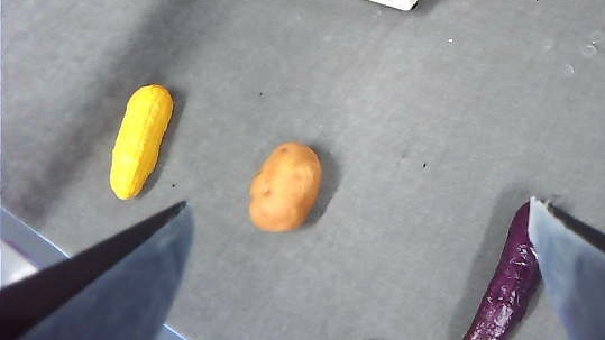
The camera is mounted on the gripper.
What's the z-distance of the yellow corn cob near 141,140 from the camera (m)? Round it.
0.56 meters
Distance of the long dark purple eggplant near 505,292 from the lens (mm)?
420 millimeters
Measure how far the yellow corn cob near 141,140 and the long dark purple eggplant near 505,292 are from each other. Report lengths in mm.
403 millimeters
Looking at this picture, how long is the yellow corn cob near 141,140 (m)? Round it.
0.13 meters
